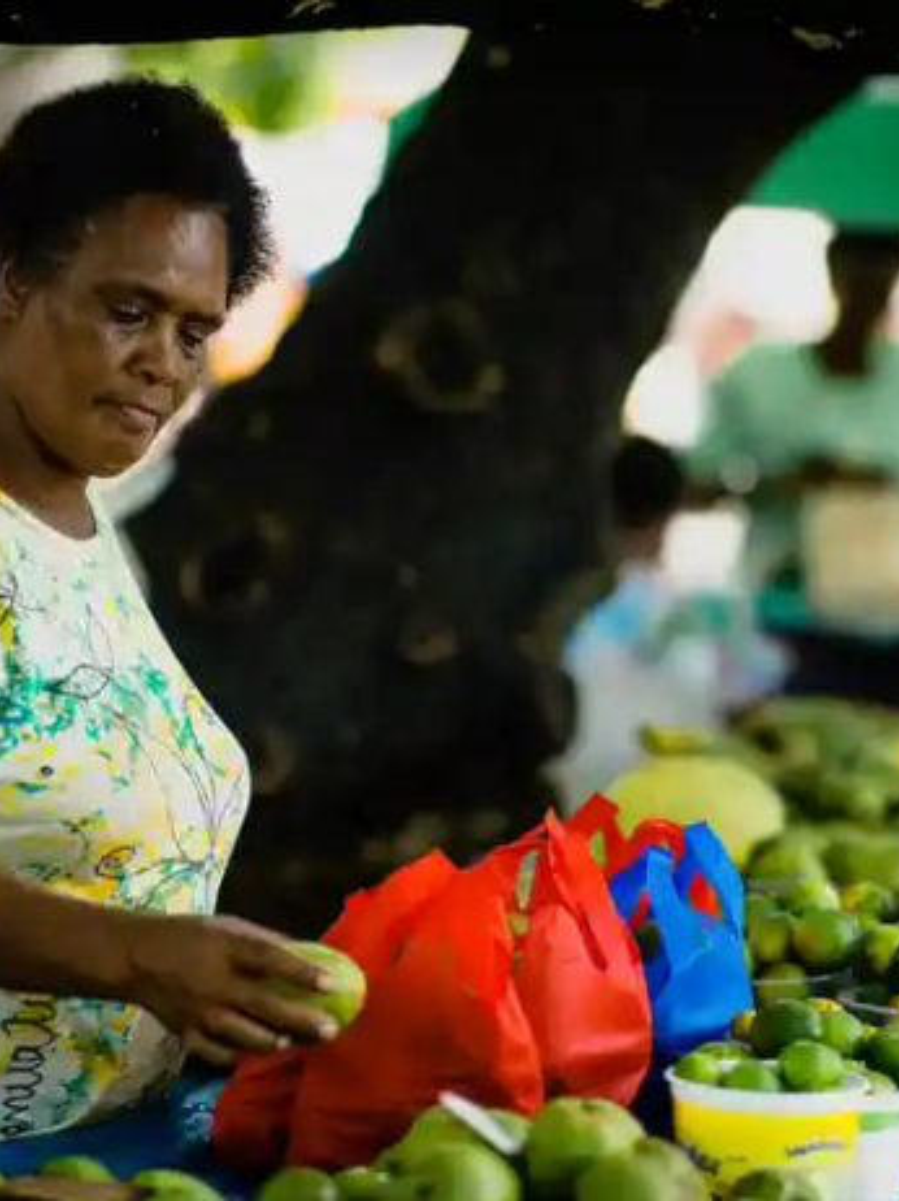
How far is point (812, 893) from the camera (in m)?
3.53
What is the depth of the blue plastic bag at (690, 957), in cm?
297.7
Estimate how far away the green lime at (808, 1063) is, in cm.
267.6
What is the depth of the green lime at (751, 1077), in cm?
266.6
